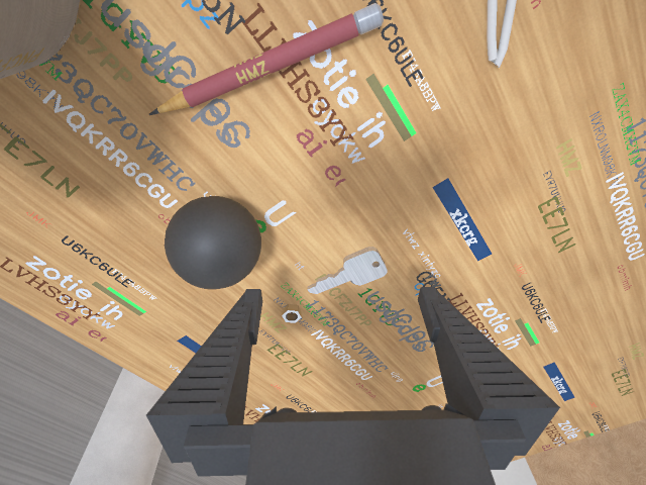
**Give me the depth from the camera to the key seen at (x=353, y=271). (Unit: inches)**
I'd say 7.7 in.

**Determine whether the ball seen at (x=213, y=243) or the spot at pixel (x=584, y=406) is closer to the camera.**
The ball seen at (x=213, y=243) is nearer.

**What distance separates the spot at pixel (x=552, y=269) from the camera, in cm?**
Approximately 20.5 cm.

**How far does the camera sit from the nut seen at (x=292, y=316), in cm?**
The camera is 21.5 cm from the nut seen at (x=292, y=316).

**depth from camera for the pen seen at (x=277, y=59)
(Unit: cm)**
Roughly 13.2 cm.

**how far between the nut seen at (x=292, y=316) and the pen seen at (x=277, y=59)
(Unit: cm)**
The distance is about 13.6 cm.

